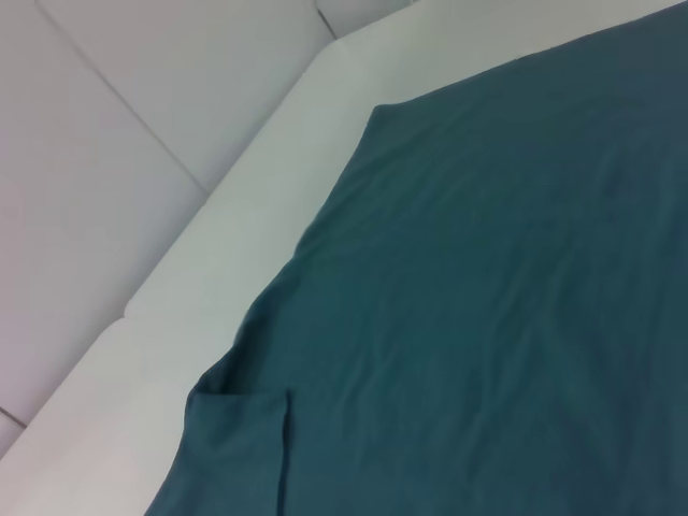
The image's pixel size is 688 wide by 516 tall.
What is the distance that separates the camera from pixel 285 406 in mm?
473

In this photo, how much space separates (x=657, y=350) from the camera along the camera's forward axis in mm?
331

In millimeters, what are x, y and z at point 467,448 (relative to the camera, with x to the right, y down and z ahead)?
(64, 103, 356)

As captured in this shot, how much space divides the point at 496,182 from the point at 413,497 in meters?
0.27

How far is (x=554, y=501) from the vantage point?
307 mm

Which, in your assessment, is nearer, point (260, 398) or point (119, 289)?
point (260, 398)

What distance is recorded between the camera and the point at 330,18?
3.569 ft

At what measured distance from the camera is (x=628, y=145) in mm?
457

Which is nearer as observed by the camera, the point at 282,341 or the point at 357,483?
the point at 357,483

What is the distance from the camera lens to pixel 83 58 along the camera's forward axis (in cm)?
81.3

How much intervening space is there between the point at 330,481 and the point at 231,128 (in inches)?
26.84

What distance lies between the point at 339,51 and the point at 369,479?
80.6 cm

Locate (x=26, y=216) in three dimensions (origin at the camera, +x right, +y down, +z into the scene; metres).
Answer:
(-0.375, -0.051, 0.762)

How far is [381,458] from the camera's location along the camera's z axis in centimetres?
38.7

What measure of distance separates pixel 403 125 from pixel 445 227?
21.0 cm

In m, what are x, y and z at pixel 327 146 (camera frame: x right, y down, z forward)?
(-0.027, -0.138, 0.791)

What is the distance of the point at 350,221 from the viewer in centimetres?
61.7

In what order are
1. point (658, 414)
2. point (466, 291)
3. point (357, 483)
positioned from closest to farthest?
point (658, 414), point (357, 483), point (466, 291)

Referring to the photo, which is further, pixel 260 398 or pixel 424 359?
pixel 260 398

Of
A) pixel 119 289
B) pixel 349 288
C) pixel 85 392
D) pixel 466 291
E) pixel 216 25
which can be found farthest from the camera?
pixel 216 25

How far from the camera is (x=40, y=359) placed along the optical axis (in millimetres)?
773

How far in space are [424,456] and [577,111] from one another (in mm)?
310

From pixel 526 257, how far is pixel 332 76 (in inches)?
23.97
